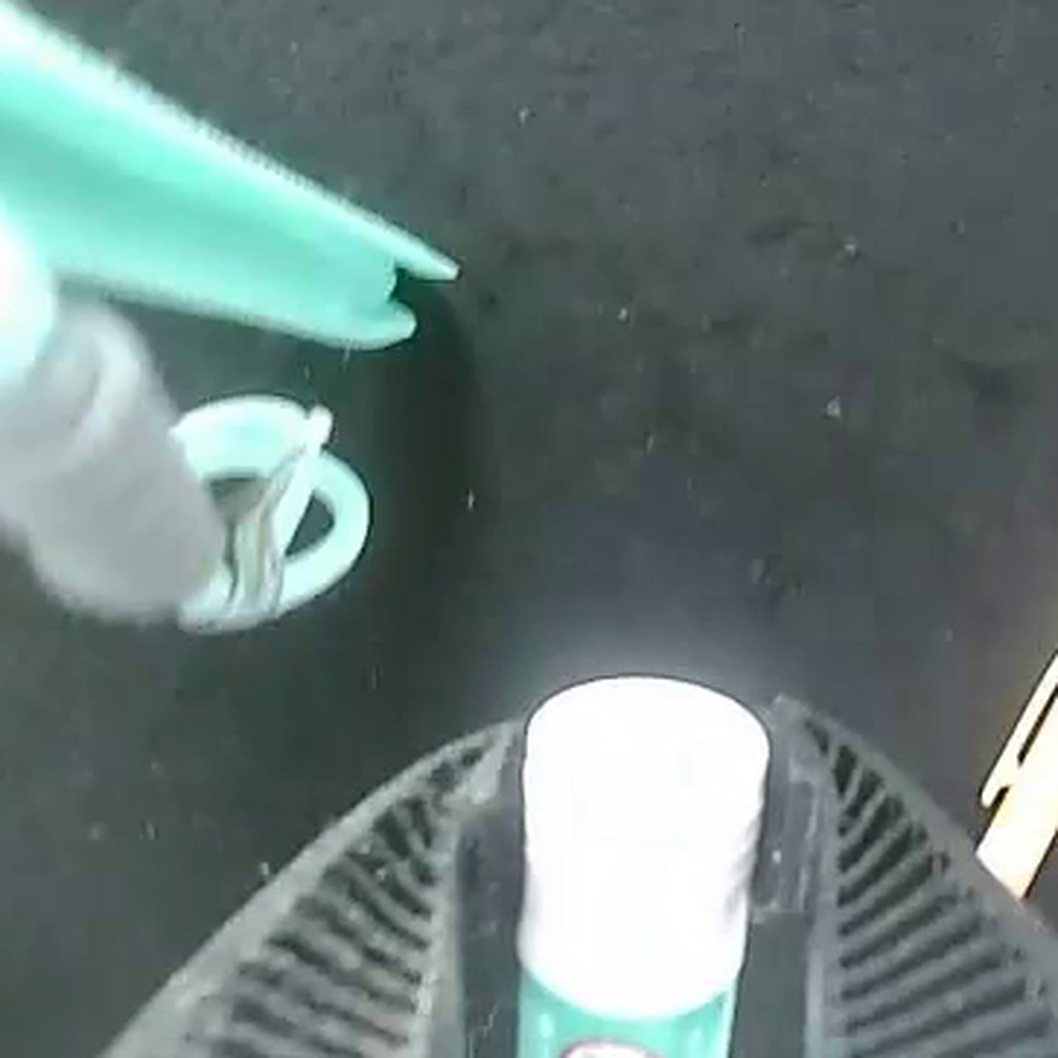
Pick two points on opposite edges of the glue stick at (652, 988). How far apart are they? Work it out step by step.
Real size ≈ 2.0 cm
Opposite edges: (522, 984), (731, 991)
Size in pixels = √((731 - 522)² + (991 - 984)²) = 209 px
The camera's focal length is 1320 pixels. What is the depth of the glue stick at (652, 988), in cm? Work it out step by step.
Depth = focal length · real size / size in pixels = 1320 · 2.0 / 209 = 12.6 cm
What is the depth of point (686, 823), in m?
0.119
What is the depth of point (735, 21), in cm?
27.1
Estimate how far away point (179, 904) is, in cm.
22.5
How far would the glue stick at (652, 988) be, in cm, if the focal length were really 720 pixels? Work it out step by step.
Depth = focal length · real size / size in pixels = 720 · 2.0 / 209 = 6.9 cm
